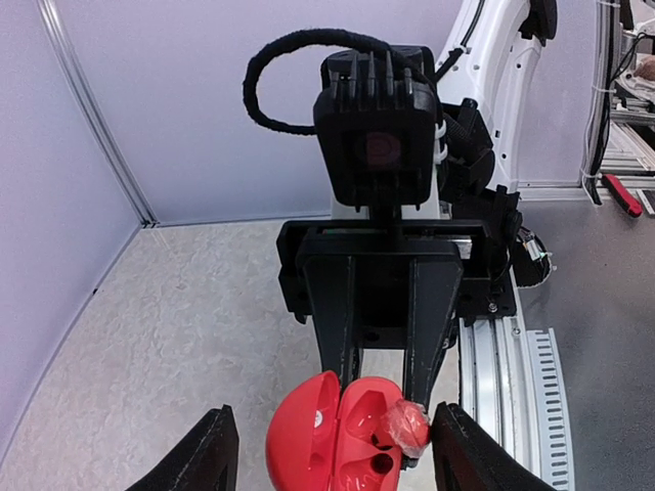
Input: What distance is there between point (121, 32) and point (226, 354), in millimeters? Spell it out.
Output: Six hundred thirty-six millimetres
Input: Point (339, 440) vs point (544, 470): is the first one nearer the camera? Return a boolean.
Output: True
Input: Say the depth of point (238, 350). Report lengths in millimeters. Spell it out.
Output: Four hundred ninety-two millimetres
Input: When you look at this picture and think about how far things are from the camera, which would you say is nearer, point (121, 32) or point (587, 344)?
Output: Point (587, 344)
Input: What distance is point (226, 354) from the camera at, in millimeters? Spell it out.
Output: Four hundred eighty-nine millimetres
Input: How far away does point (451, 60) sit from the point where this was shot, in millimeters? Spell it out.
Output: Two hundred sixty-nine millimetres
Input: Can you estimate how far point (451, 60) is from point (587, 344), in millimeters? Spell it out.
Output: Three hundred seventy-seven millimetres
